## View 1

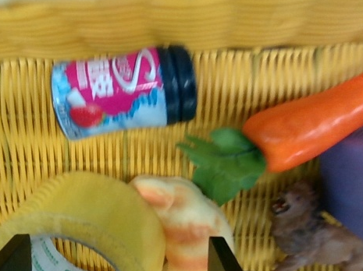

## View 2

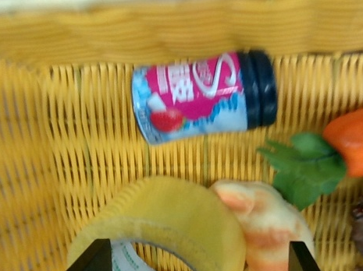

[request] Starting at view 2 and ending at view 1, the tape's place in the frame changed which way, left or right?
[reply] Left
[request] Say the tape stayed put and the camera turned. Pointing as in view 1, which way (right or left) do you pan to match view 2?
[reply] Left
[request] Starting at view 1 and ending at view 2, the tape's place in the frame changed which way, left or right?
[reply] Right
